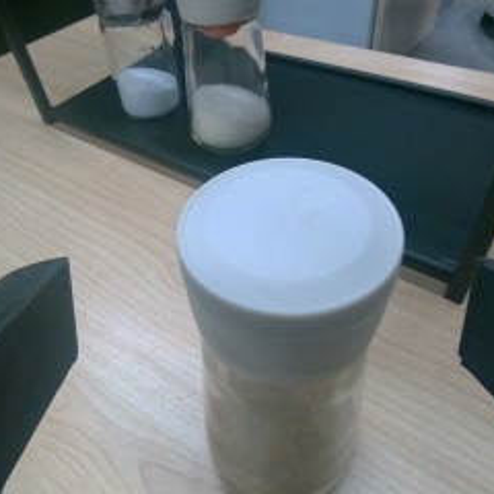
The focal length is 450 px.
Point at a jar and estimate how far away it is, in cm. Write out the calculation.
Location: (223, 50)
Edge pixels: (185, 78), (265, 70)
Span in the image = sqrt((265 - 185)**2 + (78 - 70)**2) = 80 px
Physical span ~ 6.7 cm
Depth = focal length * physical span / span in the image = 450 * 6.7 / 80 = 37.7 cm
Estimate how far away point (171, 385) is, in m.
0.259
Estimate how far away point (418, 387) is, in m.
0.259
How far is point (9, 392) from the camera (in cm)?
7.0
